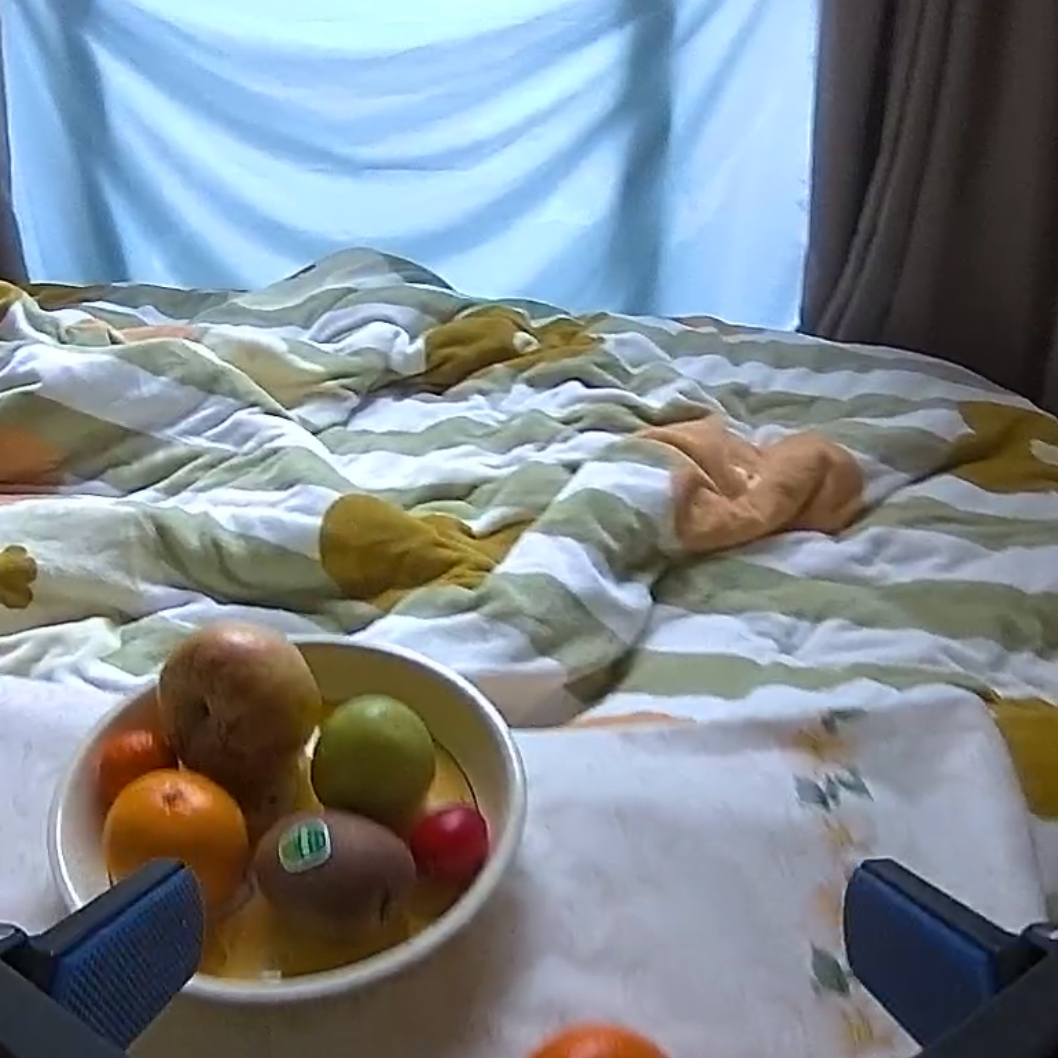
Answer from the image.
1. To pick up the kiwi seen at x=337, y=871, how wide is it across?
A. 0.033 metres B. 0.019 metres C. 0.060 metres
C
